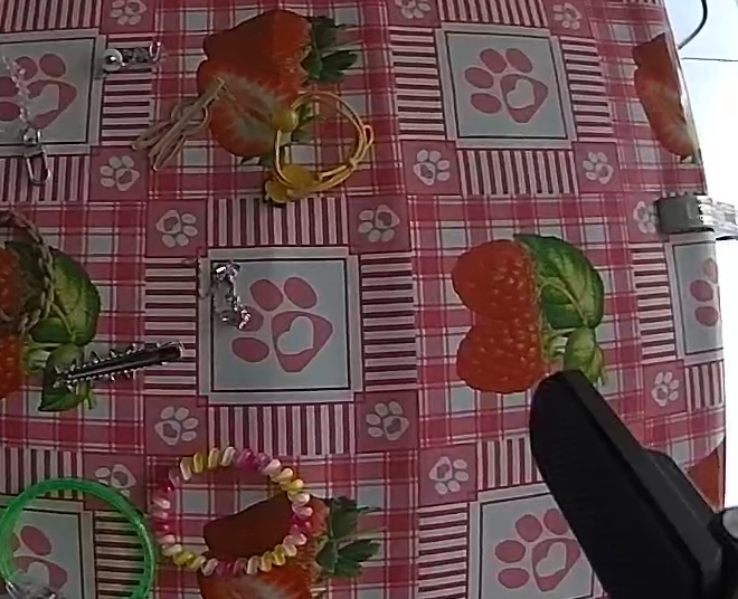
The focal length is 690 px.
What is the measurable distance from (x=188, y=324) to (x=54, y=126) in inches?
4.79

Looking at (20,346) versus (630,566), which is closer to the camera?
(630,566)

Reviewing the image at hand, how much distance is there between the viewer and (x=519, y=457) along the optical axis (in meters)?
0.328

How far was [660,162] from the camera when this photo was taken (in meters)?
0.365

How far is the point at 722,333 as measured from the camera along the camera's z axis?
1.179ft

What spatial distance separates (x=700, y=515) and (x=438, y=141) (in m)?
0.279

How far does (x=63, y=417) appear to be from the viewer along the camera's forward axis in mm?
293

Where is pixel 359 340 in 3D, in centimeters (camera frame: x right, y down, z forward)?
(-0.4, 1.9, 32.1)

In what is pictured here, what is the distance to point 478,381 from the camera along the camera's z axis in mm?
328

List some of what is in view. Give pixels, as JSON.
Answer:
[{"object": "pastel bead bracelet", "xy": [236, 512]}, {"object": "green bangle", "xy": [73, 551]}]

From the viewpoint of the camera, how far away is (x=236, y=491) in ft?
0.993

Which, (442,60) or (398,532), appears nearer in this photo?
(398,532)

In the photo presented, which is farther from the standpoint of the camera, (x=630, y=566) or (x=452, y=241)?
(x=452, y=241)

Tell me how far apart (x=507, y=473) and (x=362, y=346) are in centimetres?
9.6

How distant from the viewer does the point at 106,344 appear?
0.301 metres

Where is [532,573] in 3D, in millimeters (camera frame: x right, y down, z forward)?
(86, 139, 321)

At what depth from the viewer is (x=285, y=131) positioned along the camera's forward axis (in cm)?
32.1
